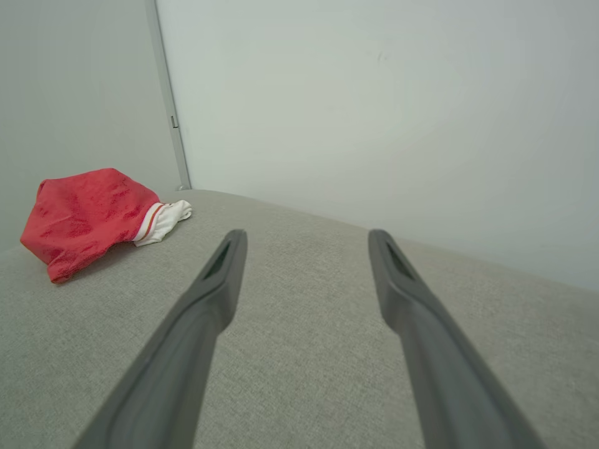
The photo places the surface at (596, 383) at a depth of 22 cm.
In this image, the depth of the surface at (57, 183) is roughly 43 cm.
Seen from the camera, the surface at (27, 158) lies at a depth of 67 cm.
The distance between the lens and the surface at (432, 330) is 7 cm.
